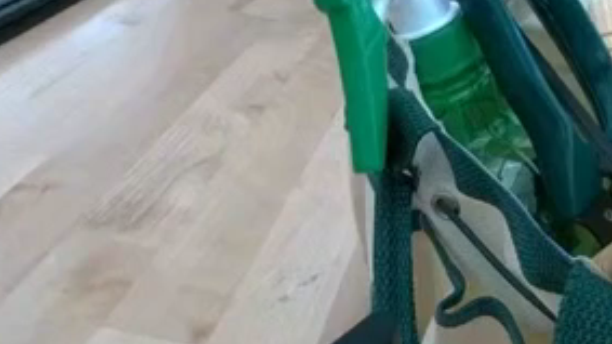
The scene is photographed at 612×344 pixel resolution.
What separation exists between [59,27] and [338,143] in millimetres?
266

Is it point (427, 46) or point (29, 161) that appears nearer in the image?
point (427, 46)

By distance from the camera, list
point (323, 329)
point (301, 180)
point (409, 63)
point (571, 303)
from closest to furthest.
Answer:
point (571, 303)
point (409, 63)
point (323, 329)
point (301, 180)

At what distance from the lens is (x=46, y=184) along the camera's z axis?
41.3 cm

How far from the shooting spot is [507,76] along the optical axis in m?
0.231

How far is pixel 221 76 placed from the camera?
1.766 ft

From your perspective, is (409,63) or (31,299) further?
(31,299)

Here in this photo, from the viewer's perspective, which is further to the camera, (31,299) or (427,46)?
(31,299)

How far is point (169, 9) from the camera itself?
0.644 metres

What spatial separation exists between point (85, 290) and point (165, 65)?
245 mm

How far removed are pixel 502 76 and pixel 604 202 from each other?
55 millimetres

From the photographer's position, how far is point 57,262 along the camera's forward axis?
35.8cm

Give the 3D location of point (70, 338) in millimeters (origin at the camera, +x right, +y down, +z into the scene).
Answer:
(-97, 71, 315)

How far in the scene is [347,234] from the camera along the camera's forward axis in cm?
38.1

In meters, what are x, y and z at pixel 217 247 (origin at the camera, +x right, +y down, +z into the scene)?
(-0.043, 0.039, 0.370)

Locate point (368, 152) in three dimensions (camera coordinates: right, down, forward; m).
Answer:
(0.019, -0.006, 0.204)

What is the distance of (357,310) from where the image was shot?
33.1cm

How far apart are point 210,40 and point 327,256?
28.8cm

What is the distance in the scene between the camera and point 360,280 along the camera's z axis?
0.349 m

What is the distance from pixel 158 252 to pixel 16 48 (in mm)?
267

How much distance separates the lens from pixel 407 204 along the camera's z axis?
0.204 m

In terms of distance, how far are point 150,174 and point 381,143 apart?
0.809 feet

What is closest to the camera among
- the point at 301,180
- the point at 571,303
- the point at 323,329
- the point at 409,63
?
the point at 571,303
